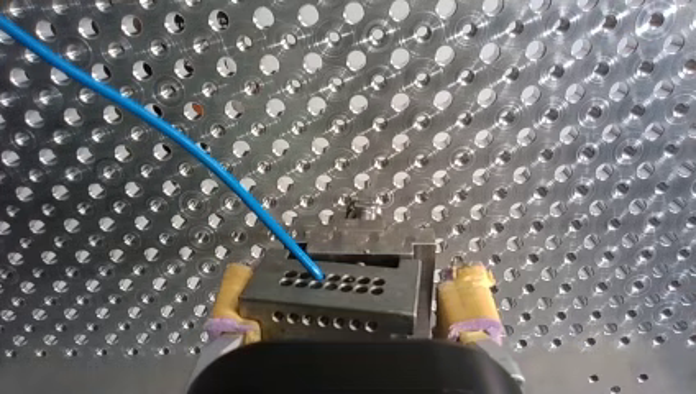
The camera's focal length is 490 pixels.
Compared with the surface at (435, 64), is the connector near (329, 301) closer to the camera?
yes
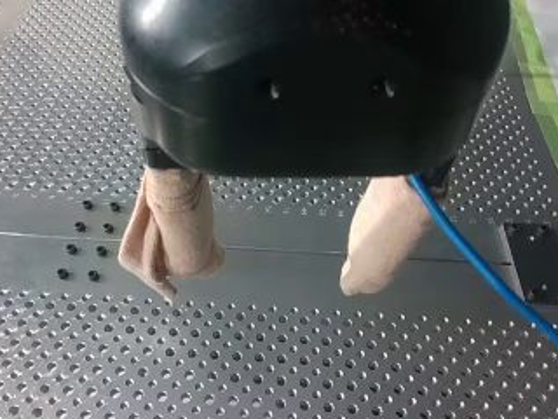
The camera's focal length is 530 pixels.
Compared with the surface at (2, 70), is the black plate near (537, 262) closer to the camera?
yes
